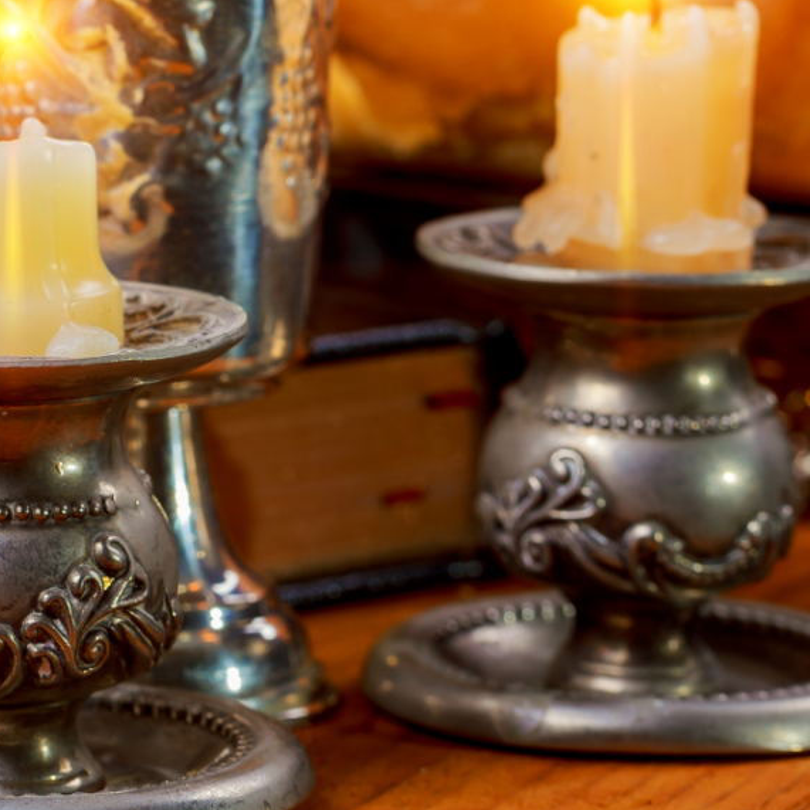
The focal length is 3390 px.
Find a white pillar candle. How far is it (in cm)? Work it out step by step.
Position in the image: (650, 145)
Opposite edges: (616, 267), (691, 6)
Size in pixels = sqrt((691 - 616)^2 + (267 - 6)^2) = 272 px
Real size ≈ 4.0 cm
Depth = focal length * real size / size in pixels = 3390 * 4.0 / 272 = 49.9 cm
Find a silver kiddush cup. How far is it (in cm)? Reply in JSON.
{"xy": [178, 149], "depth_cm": 50.5}
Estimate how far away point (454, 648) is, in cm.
53.1
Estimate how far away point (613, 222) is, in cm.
49.4
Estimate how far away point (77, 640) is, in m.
0.443
